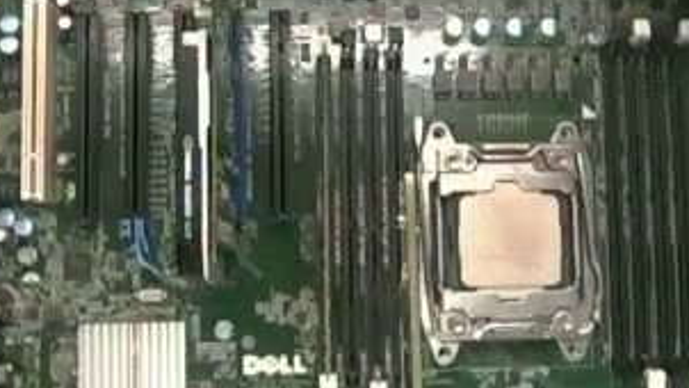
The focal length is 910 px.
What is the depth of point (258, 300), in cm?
38.5
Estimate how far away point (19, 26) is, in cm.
38.2
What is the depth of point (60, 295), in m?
0.38
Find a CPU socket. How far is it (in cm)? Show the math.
Position in the image: (512, 265)
Edges: (509, 145), (513, 339)
Apparent span = √((513 − 509)² + (339 − 145)²) = 194 px
True span ≈ 8.3 cm
Distance from the camera = focal length × true span ÷ apparent span = 910 × 8.3 ÷ 194 = 38.9 cm
